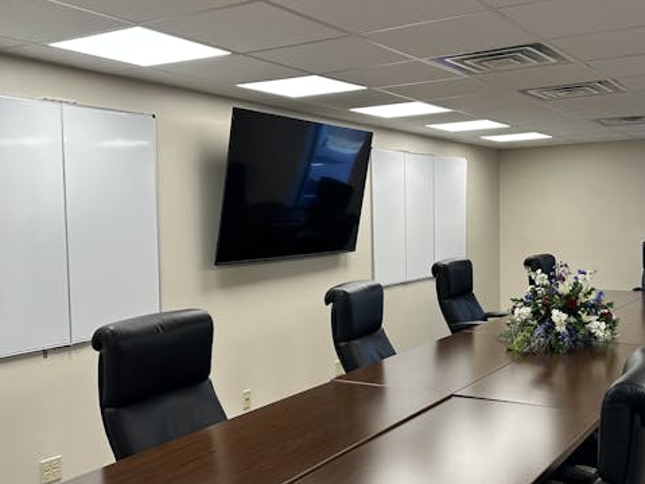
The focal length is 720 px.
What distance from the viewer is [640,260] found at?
8.19m

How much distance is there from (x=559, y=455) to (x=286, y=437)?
944 millimetres

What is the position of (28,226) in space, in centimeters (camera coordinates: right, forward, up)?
(-147, 372, 8)

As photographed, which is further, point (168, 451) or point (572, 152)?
point (572, 152)

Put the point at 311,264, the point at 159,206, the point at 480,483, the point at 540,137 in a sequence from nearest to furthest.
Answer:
1. the point at 480,483
2. the point at 159,206
3. the point at 311,264
4. the point at 540,137

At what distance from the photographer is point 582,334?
4.08 meters

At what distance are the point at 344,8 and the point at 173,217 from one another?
84.5 inches

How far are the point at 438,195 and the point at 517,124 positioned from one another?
4.29ft

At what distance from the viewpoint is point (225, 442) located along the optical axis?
8.29 ft

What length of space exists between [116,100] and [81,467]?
208cm

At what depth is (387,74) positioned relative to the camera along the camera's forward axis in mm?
4216

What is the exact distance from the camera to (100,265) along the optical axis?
13.4 feet

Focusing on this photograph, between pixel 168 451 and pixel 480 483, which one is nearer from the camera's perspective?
pixel 480 483

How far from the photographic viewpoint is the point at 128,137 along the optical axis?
427cm

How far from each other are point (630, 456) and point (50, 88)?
11.0 ft

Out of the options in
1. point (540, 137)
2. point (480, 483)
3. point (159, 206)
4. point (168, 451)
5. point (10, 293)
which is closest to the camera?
point (480, 483)

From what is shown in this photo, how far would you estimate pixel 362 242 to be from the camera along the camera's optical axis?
21.0ft

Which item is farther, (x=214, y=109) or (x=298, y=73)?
(x=214, y=109)

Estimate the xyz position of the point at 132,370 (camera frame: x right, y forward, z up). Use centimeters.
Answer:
(-69, 265, -47)

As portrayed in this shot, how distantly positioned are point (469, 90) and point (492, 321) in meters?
1.77

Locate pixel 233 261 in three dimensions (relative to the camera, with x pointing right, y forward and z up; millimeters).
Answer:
(-603, 4951, -135)

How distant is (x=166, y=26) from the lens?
3149 mm

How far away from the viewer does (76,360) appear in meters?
4.02
